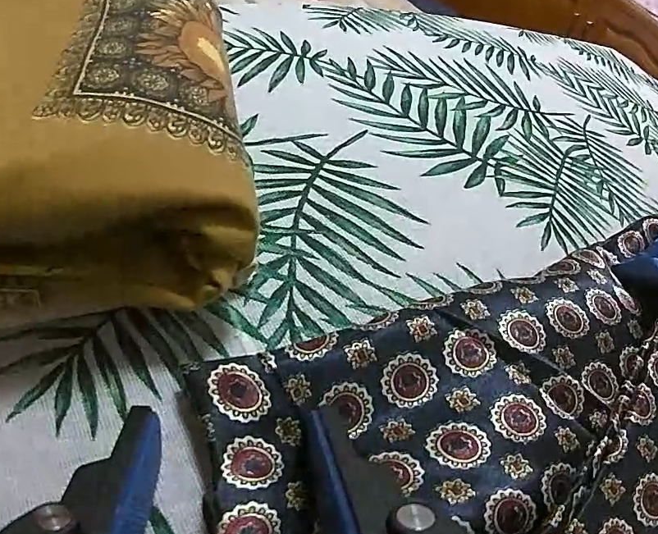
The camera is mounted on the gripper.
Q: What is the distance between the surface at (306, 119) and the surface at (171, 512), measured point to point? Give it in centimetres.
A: A straight line from the surface at (306, 119) to the surface at (171, 512) would be 17.8 cm long.
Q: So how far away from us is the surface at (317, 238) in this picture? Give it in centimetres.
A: The surface at (317, 238) lies at roughly 17.9 cm from the camera.
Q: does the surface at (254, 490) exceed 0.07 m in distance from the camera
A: Yes
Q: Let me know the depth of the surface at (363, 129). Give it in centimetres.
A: The camera is separated from the surface at (363, 129) by 23.3 cm.
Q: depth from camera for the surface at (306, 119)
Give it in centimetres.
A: The camera sees the surface at (306, 119) at a depth of 22.8 cm.
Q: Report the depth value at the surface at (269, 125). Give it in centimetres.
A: The depth of the surface at (269, 125) is 21.9 cm.
